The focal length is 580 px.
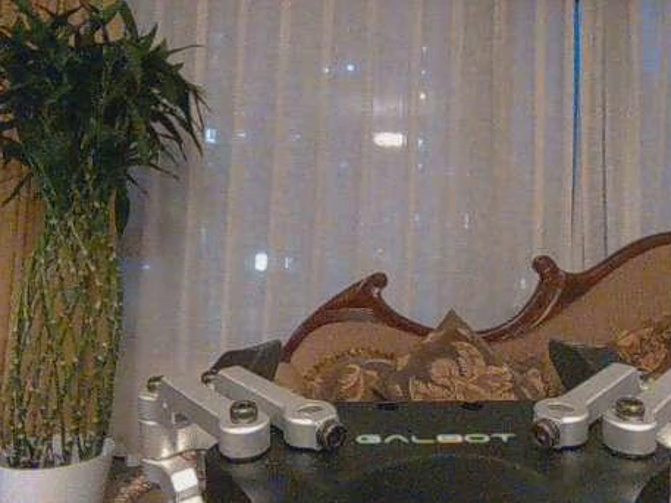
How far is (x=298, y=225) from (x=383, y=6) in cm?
105.0

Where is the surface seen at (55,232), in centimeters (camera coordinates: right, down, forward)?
(-84.4, -6.1, 182.6)

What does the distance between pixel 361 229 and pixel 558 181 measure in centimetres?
90.4

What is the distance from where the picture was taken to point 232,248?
259.2cm

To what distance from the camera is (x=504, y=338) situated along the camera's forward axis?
6.281 ft

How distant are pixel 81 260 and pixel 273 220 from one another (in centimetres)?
91.6

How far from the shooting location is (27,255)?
246.6 cm

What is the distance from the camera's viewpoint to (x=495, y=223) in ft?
8.26

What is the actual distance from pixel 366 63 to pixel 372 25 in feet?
0.58

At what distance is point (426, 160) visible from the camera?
2.53 meters

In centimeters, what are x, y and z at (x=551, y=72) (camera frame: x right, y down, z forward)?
(97.0, -80.5, 248.5)

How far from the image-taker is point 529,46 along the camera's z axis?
2.48 metres

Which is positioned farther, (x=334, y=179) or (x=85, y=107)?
(x=334, y=179)

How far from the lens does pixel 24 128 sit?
5.683ft

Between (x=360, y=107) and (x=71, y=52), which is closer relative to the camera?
(x=71, y=52)

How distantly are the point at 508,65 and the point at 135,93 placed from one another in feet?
5.18

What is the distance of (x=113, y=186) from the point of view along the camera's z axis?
1930 millimetres

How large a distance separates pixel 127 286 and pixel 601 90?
7.485 feet

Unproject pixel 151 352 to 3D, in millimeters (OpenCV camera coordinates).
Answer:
(-782, 432, 2591)

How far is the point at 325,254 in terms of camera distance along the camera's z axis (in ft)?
8.45

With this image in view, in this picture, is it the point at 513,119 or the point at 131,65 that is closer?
the point at 131,65
